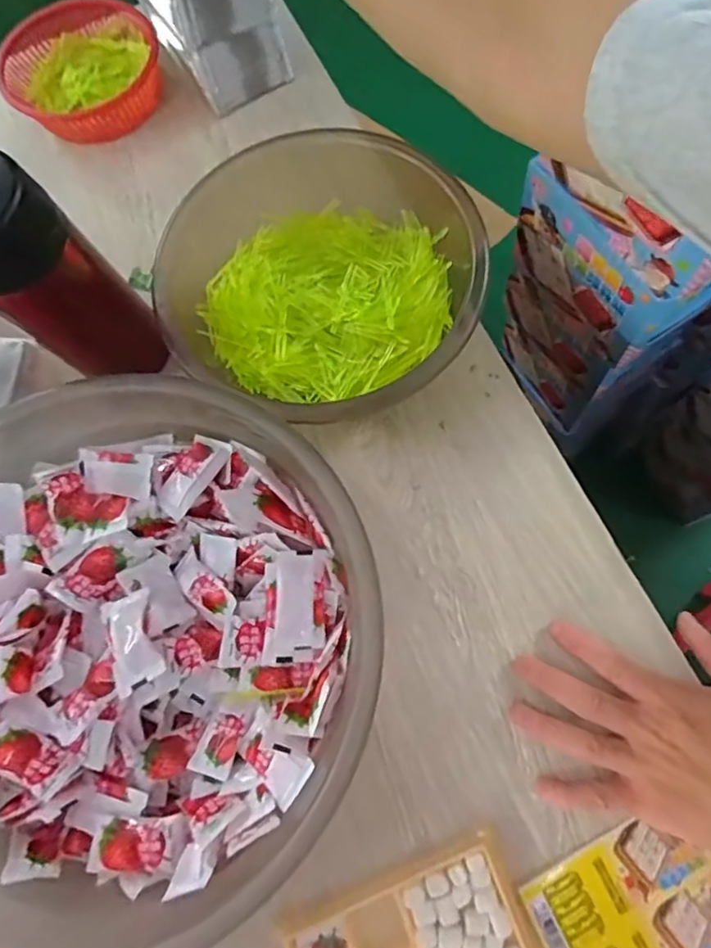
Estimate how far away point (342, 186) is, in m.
0.383
